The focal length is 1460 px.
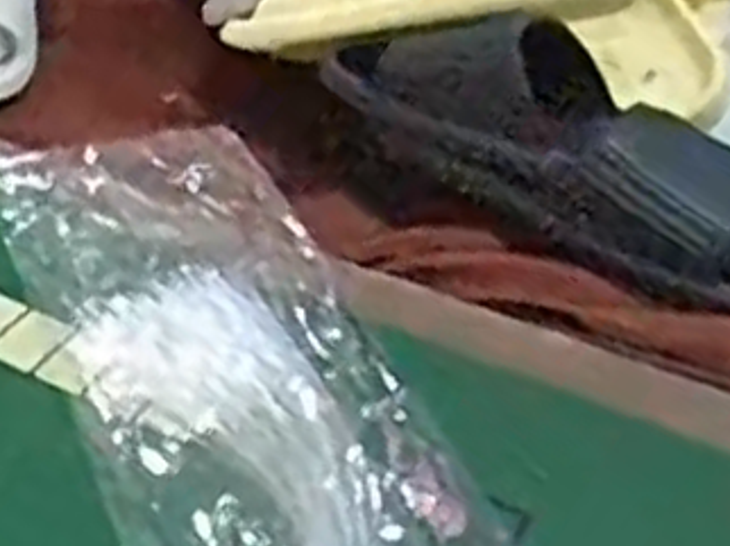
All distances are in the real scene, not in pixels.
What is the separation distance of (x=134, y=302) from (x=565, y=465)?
23.2 cm

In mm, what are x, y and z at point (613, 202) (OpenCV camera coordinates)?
(132, -38, 790)

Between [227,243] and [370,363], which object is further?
[227,243]

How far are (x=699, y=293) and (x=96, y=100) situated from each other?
413 millimetres

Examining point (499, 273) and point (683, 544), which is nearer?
point (683, 544)

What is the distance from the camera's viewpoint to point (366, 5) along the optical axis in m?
0.876

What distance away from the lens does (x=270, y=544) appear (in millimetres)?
615

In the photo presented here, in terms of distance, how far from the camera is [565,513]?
0.644m

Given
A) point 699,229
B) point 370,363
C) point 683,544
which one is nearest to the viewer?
point 683,544

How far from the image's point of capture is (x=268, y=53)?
909 millimetres

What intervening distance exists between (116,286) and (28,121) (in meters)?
0.249

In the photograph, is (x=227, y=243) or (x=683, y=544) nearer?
(x=683, y=544)

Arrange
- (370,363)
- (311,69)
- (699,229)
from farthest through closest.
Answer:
1. (311,69)
2. (699,229)
3. (370,363)

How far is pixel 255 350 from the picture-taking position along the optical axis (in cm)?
71.2

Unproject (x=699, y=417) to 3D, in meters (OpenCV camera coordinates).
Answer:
(0.155, 0.067, 0.703)

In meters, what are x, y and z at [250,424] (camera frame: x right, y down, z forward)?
(-0.053, 0.069, 0.673)

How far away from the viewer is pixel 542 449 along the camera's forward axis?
675 mm

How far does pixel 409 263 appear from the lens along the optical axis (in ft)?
2.581

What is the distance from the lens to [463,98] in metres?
0.818

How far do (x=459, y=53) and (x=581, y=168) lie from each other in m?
0.096

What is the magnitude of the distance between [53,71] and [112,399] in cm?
37.3

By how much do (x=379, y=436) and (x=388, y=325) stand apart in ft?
0.274

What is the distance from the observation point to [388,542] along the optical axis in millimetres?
612
